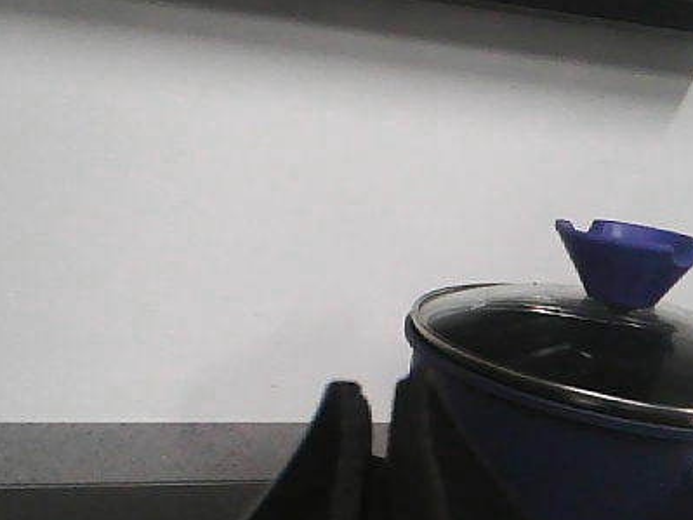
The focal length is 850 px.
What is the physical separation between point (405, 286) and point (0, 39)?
305mm

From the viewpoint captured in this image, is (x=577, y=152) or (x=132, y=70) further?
(x=577, y=152)

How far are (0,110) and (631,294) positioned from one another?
0.382 meters

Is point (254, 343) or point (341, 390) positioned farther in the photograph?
point (254, 343)

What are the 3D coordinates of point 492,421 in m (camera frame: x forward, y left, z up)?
(0.300, -0.051, -0.056)

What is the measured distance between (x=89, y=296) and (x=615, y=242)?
0.356 metres

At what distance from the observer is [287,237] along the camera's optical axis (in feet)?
1.908

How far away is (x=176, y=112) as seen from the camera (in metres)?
0.544

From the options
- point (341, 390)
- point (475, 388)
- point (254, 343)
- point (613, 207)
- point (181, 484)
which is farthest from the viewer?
point (613, 207)

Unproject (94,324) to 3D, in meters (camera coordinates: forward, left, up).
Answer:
(0.563, 0.161, -0.040)

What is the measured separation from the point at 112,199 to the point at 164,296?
0.237ft

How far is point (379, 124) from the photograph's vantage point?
0.579 m

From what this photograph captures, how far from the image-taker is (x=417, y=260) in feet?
1.996

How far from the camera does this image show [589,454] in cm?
28.1

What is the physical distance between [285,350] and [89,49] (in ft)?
0.772

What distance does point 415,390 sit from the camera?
0.351 feet

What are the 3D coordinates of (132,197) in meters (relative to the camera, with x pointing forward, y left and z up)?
(0.550, 0.135, 0.040)

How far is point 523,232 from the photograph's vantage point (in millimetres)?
623

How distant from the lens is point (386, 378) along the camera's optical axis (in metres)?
0.624

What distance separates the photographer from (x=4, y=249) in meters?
0.538

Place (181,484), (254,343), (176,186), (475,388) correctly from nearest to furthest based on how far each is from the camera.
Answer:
(475,388)
(181,484)
(176,186)
(254,343)

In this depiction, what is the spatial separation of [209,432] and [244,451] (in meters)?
0.035

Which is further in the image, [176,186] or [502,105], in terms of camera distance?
[502,105]
